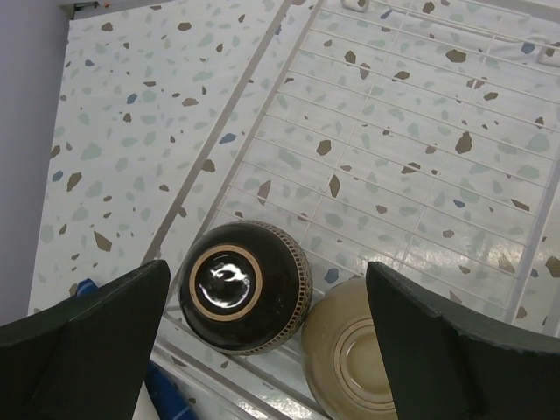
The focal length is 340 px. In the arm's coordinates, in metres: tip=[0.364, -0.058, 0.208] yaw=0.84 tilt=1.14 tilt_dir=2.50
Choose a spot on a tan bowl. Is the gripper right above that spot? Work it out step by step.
Tan bowl: at (343, 363)
Spot straight below the gripper: (302, 288)
Offset right in the picture ≈ 0.028 m
Offset up in the picture ≈ -0.049 m
Picture right, in the arm's axes = (cos(yaw), sin(yaw)) = (cos(0.84), sin(0.84)) = (0.667, 0.745)
Picture up, in the arm's axes = (-sin(yaw), cos(yaw)) = (-0.745, 0.667)
Move = offset right × picture right + offset up × picture up = 0.028 × (0.667, 0.745) + (-0.049) × (-0.745, 0.667) = (0.055, -0.012) m
New position = tip + move = (0.364, -0.058) + (0.055, -0.012) = (0.419, -0.070) m
Length of the move = √(0.055² + (-0.012)²) = 0.056 m
Lined up (within 0.02 m)? 0.056 ≥ 0.02, so no
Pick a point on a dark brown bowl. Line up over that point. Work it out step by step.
Dark brown bowl: at (246, 289)
Spot straight below the gripper: (302, 288)
Offset right in the picture ≈ -0.035 m
Offset up in the picture ≈ -0.003 m
Picture right, in the arm's axes = (cos(yaw), sin(yaw)) = (cos(0.84), sin(0.84)) = (0.667, 0.745)
Picture up, in the arm's axes = (-sin(yaw), cos(yaw)) = (-0.745, 0.667)
Move = offset right × picture right + offset up × picture up = -0.035 × (0.667, 0.745) + (-0.003) × (-0.745, 0.667) = (-0.021, -0.028) m
New position = tip + move = (0.364, -0.058) + (-0.021, -0.028) = (0.343, -0.086) m
Length of the move = √((-0.021)² + (-0.028)²) = 0.035 m
Lined up to begin with (within 0.02 m)? 0.035 ≥ 0.02, so no
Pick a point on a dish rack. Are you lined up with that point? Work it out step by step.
Dish rack: at (401, 146)
Spot straight below the gripper: (302, 288)
Offset right in the picture ≈ 0.095 m
Offset up in the picture ≈ 0.146 m
Picture right, in the arm's axes = (cos(yaw), sin(yaw)) = (cos(0.84), sin(0.84)) = (0.667, 0.745)
Picture up, in the arm's axes = (-sin(yaw), cos(yaw)) = (-0.745, 0.667)
Move = offset right × picture right + offset up × picture up = 0.095 × (0.667, 0.745) + 0.146 × (-0.745, 0.667) = (-0.045, 0.168) m
New position = tip + move = (0.364, -0.058) + (-0.045, 0.168) = (0.319, 0.110) m
Length of the move = √((-0.045)² + 0.168²) = 0.174 m
Lined up (within 0.02 m)? 0.174 ≥ 0.02, so no
